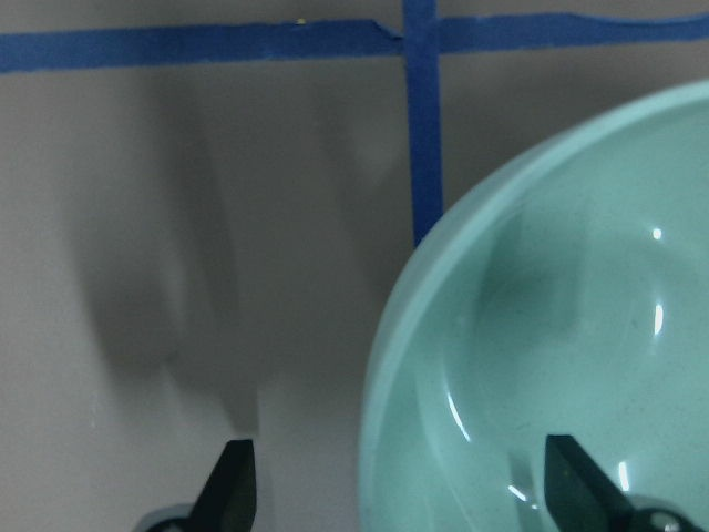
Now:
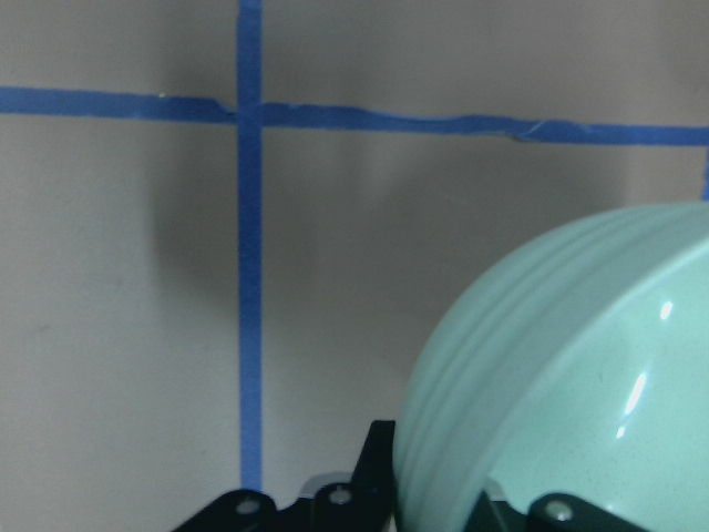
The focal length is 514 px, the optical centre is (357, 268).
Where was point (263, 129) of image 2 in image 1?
[440, 57]
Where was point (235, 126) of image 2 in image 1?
[402, 58]
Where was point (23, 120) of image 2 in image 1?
[121, 75]
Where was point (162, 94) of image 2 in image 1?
[301, 20]
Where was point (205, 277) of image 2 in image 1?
[370, 273]
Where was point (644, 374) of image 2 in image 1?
out of view
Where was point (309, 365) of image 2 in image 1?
[510, 381]
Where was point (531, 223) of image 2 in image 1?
out of view
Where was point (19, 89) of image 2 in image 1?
[112, 31]
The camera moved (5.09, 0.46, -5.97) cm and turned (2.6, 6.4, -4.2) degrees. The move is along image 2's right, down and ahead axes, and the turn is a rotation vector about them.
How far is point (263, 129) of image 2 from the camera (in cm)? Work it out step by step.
Match in image 1: (440, 57)
Lens distortion: small
Without the rotation = (440, 57) rotated by (-2.6, -6.4, 4.2) degrees = (395, 91)
Disparity in x = 395 - 263 = 132 px
Pixels from centre = 395 - 357 = 38 px
Depth = (focal length * move right - pixels from centre * move ahead) / disparity = (514 * 5.09 - 38 * (-5.97)) / 132 = (2616.26 - (-226.86)) / 132 = 2843.12 / 132 = 21.5 cm
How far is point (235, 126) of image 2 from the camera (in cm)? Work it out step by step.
Match in image 1: (402, 58)
Lens distortion: small
Without the rotation = (402, 58) rotated by (-2.6, -6.4, 4.2) degrees = (358, 87)
Disparity in x = 358 - 235 = 123 px
Pixels from centre = 358 - 357 = 1 px
Depth = (focal length * move right - pixels from centre * move ahead) / disparity = (514 * 5.09 - 1 * (-5.97)) / 123 = (2616.26 - (-5.97)) / 123 = 2622.23 / 123 = 21.3 cm
